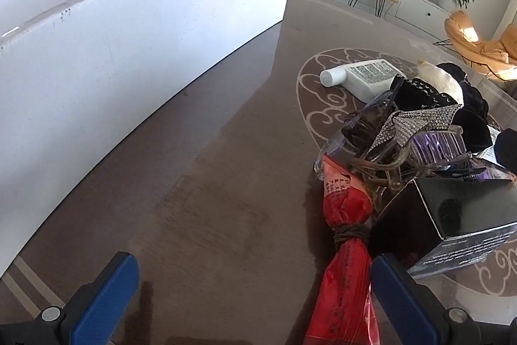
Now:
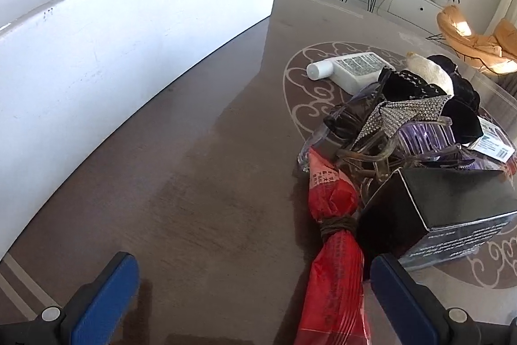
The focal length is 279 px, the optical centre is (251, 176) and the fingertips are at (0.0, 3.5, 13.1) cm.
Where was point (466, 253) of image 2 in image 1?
[474, 261]
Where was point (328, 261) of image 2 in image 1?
[337, 269]
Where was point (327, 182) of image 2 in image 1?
[339, 190]
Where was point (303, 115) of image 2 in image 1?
[317, 122]
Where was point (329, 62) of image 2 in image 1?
[342, 69]
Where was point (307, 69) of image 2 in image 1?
[321, 76]
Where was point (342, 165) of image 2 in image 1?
[355, 173]
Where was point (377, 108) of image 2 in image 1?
[390, 117]
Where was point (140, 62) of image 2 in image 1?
[154, 66]
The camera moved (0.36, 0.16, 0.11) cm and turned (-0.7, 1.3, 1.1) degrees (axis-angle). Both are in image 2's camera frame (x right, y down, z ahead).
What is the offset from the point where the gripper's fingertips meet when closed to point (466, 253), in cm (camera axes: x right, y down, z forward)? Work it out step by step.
Same point in image 1: (474, 261)
Lens distortion: too large to triangulate
Estimated depth ≈ 14.2 cm
Right of the camera ≈ 14.6 cm
Down from the camera ≈ 5.2 cm
From the fingertips = (right, down, depth) - fingertips = (14.6, 5.2, 14.2) - (0.0, 3.5, 13.1) = (14.6, 1.7, 1.1) cm
If I closed now, would that point be between the fingertips? no
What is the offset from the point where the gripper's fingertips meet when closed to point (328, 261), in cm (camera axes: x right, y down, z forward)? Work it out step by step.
Same point in image 1: (337, 269)
Lens distortion: small
With the camera's turn undone = (337, 269) rotated by (0.7, -1.3, -1.1) degrees = (332, 263)
Shift in x = 332 - 328 = 4 px, too small to triangulate
Estimated depth ≈ 12.1 cm
Right of the camera ≈ 3.5 cm
Down from the camera ≈ 3.9 cm
From the fingertips = (right, down, depth) - fingertips = (3.5, 3.9, 12.1) - (0.0, 3.5, 13.1) = (3.5, 0.4, -1.0) cm
If I closed now, would that point be between the fingertips? maybe
